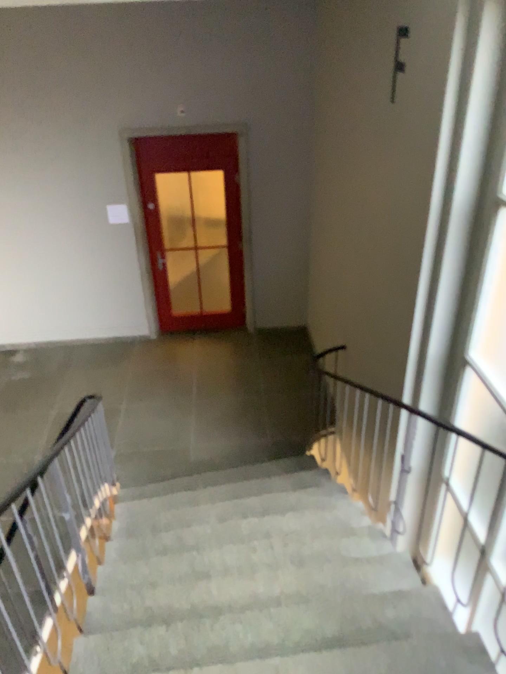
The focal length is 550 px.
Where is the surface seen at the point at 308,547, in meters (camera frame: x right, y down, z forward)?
(0.31, 1.19, 2.99)

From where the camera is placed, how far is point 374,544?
2971 mm

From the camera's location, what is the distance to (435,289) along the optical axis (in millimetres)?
2994

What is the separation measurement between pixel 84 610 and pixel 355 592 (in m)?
1.27

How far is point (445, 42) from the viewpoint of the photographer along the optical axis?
2445mm

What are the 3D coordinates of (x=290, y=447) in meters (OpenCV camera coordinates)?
(0.34, 1.04, 4.87)

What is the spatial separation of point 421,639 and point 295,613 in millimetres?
544

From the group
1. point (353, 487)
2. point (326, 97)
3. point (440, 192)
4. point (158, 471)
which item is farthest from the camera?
point (326, 97)

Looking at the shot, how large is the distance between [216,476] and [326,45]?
384cm

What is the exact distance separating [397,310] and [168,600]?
6.89ft

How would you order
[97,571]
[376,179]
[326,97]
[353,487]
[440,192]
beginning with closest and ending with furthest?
[440,192], [97,571], [376,179], [353,487], [326,97]

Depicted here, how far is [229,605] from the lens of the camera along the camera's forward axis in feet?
8.23

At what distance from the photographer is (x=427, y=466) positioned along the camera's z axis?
3.33 meters

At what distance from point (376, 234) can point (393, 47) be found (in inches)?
44.3

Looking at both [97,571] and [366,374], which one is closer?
[97,571]

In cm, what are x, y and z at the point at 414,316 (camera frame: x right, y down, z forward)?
(90, -8, 307)

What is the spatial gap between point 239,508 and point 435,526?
1.23 m

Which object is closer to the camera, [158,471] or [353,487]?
[353,487]

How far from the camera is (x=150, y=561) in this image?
3.02 m

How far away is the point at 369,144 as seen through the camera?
3764mm

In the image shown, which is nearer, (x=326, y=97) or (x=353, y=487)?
(x=353, y=487)

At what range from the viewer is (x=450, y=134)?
2.58 metres

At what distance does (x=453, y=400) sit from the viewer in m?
3.12
